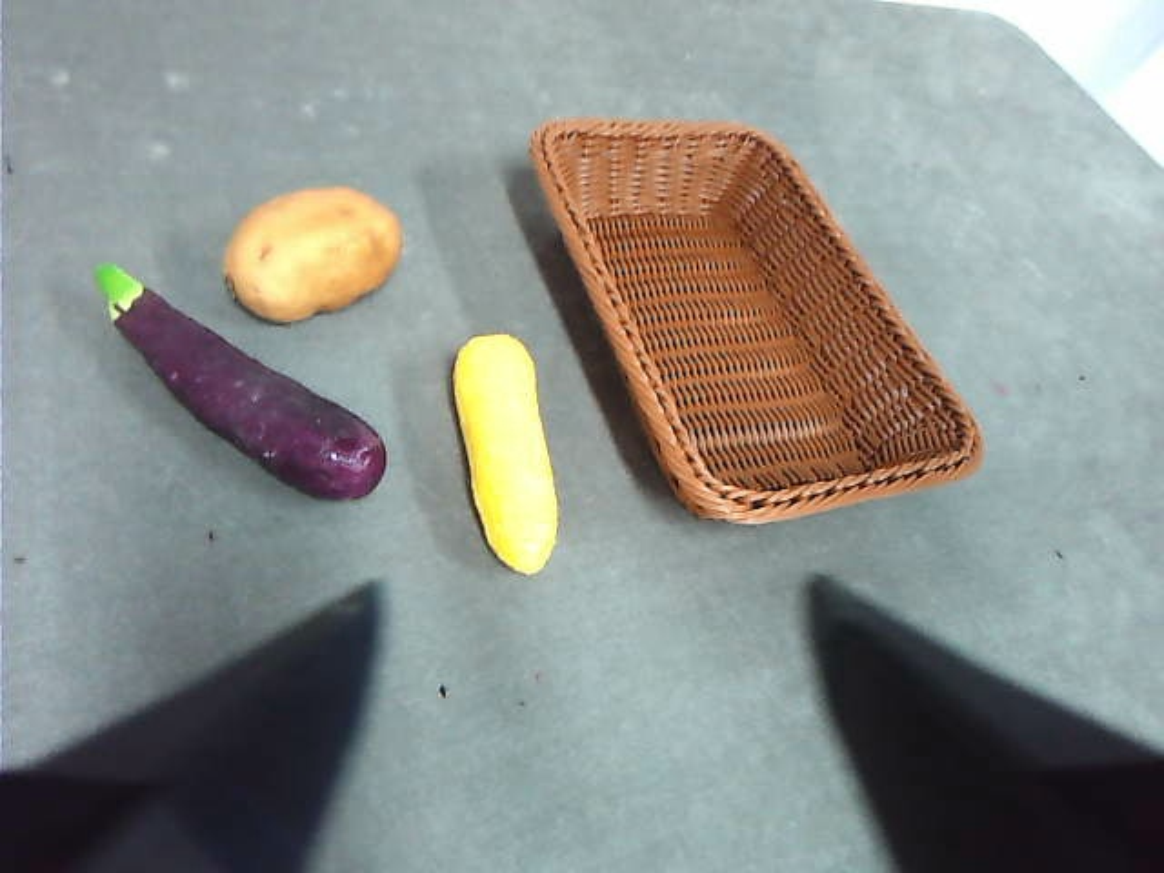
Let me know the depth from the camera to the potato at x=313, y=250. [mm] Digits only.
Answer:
417
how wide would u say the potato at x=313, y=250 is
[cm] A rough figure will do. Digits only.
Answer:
6
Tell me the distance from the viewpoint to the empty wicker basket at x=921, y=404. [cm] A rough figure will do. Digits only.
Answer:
48
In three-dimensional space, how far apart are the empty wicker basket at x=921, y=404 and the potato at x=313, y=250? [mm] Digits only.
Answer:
342
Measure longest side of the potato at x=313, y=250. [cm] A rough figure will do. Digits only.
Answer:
9
